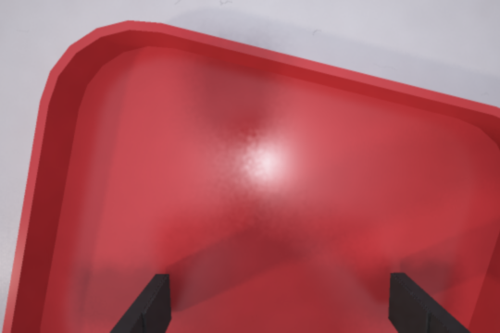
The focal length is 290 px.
(1) Is the point at 3,148 at a distance of less than 0.3m from the tips of the gripper fingers? Return a boolean.
Solution: true
(2) Does the point at 368,275 appear on the right-hand side relative to the gripper? Return a boolean.
Solution: true
(3) Determine the left-right offset of the point at 316,233 from the fingertips.
Solution: 0.02m to the right
(4) For the fingers to point straight at the tray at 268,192, how much horizontal and vertical travel is needed?
Solution: 0.01m to the left and 0.05m up
